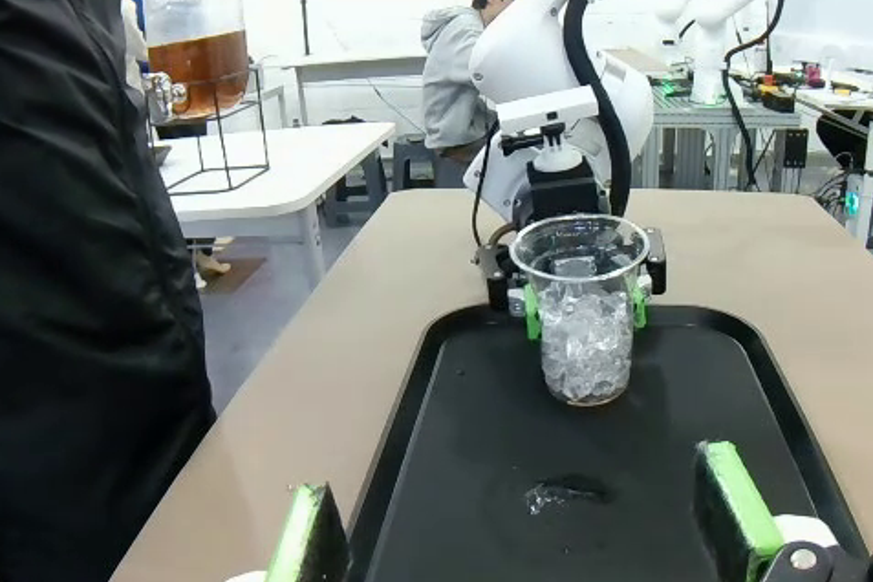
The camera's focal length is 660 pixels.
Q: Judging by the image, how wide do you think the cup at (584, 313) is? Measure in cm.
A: 8.4 centimeters.
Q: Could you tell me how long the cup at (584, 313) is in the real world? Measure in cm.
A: 13.0 centimeters.
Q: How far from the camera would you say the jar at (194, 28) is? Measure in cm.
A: 85.6 centimeters.
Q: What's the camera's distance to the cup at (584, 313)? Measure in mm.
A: 404 millimeters.
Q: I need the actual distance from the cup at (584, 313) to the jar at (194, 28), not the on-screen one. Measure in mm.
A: 776 millimeters.
